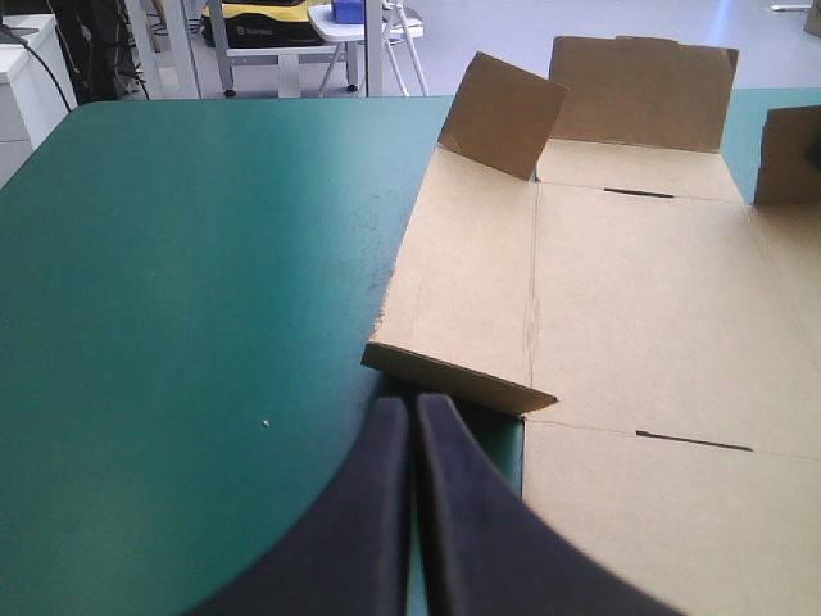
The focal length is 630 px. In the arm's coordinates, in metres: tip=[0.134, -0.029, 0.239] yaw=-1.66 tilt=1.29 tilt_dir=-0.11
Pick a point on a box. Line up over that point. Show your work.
Box: pixel (642, 295)
Where the gripper would land: below the picture
Error right in the picture: about 0.177 m
Error up in the picture: about 0.274 m
Picture right, in the arm's axes = (cos(yaw), sin(yaw)) = (cos(-1.66), sin(-1.66)) = (-0.089, -0.996)
Picture up, in the arm's axes = (-sin(yaw), cos(yaw)) = (0.996, -0.089)
Move = error right * picture right + error up * picture up = 0.177 * (-0.089, -0.996) + 0.274 * (0.996, -0.089) = (0.257, -0.201) m
New position = tip + move = (0.134, -0.029) + (0.257, -0.201) = (0.391, -0.230) m
Distance to move = sqrt(0.257^2 + (-0.201)^2) = 0.326 m
Lined up before moving (within 0.02 m)? 0.326 >= 0.02, so no
